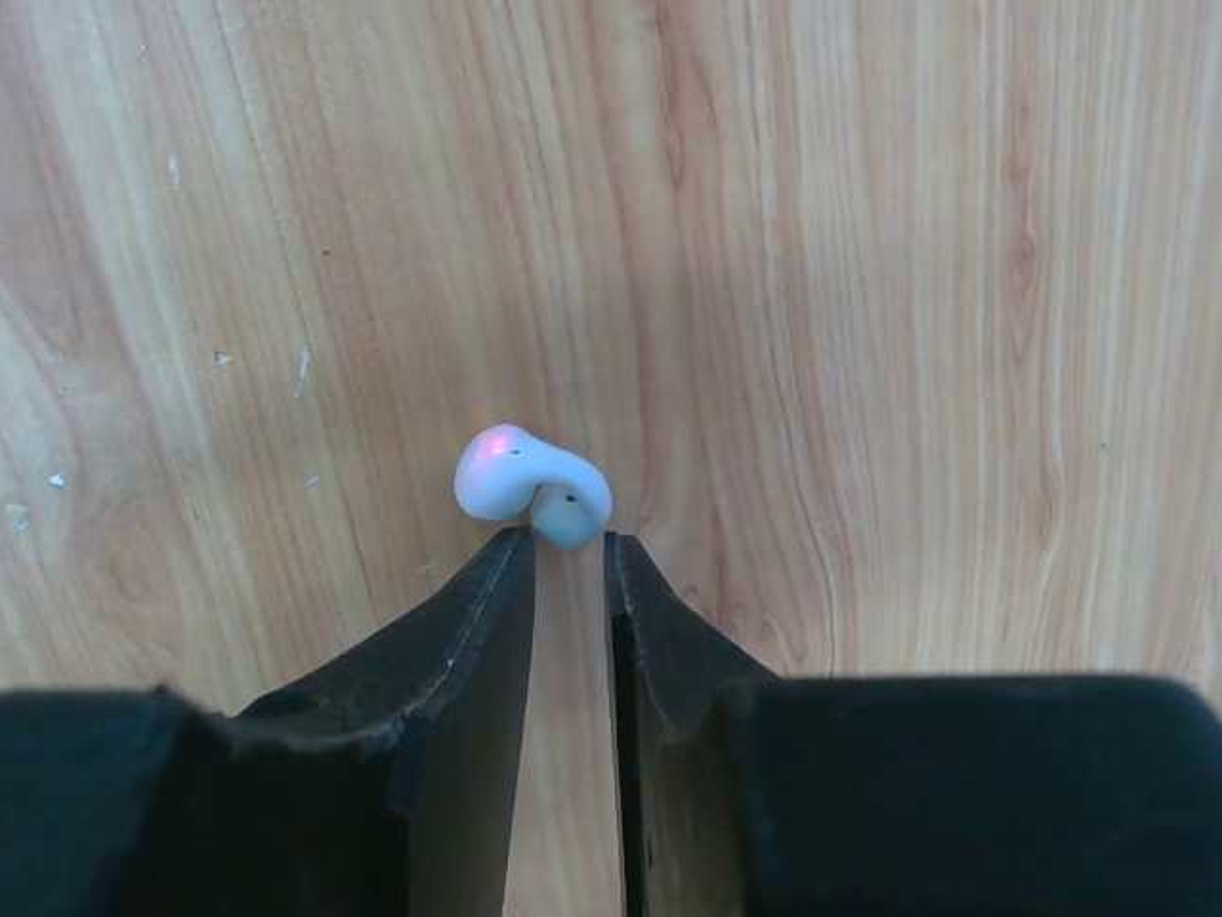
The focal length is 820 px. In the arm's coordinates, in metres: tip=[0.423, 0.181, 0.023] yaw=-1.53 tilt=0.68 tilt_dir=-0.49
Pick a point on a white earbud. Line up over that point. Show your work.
White earbud: at (522, 472)
Spot straight below the gripper: (564, 549)
Offset right in the image ≈ -0.007 m
Offset up in the image ≈ 0.016 m
Image right, in the arm's axes = (cos(yaw), sin(yaw)) = (cos(-1.53), sin(-1.53)) = (0.041, -0.999)
Image up, in the arm's axes = (-sin(yaw), cos(yaw)) = (0.999, 0.041)
Move = offset right × image right + offset up × image up = -0.007 × (0.041, -0.999) + 0.016 × (0.999, 0.041) = (0.016, 0.008) m
Target = tip + move = (0.423, 0.181) + (0.016, 0.008) = (0.439, 0.189) m
Length of the move = √(0.016² + 0.008²) = 0.018 m
Lined up before the move (within 0.02 m)? 0.018 < 0.02, so yes
